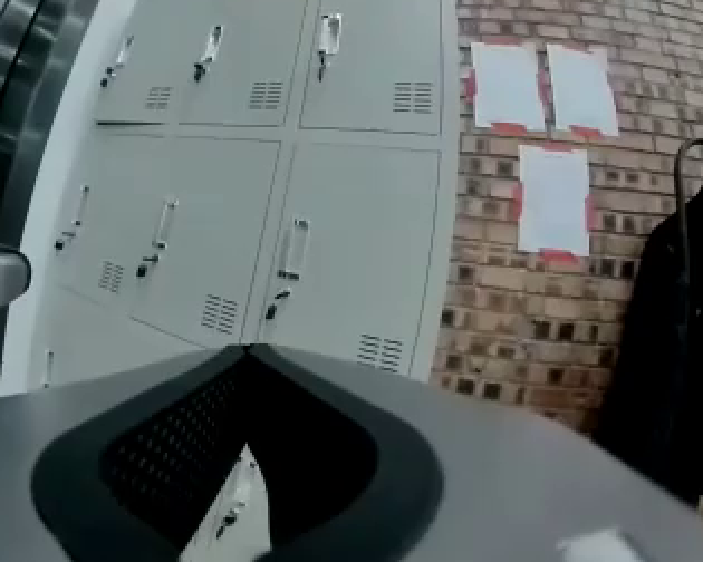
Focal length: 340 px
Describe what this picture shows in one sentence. A gripper with dark-edged jaws is in front of light grey metal lockers with keys in their locks, beside a brick wall with white sheets taped to it and something black hanging at the right.
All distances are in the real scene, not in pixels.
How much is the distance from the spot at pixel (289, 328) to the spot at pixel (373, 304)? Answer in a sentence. Taking depth into account, the spot at pixel (289, 328) and the spot at pixel (373, 304) are 15.2 cm apart.
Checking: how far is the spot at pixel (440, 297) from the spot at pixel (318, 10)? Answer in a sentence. The spot at pixel (440, 297) and the spot at pixel (318, 10) are 64.8 cm apart.
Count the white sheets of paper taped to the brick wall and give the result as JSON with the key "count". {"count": 3}
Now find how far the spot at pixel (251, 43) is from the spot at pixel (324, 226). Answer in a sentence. Taking depth into account, the spot at pixel (324, 226) and the spot at pixel (251, 43) are 47.3 cm apart.
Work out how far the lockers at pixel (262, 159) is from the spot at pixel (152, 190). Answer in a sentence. Measured in 3D, the distance from the lockers at pixel (262, 159) to the spot at pixel (152, 190) is 27.9 cm.
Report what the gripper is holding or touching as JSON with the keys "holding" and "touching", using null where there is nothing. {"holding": null, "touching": null}
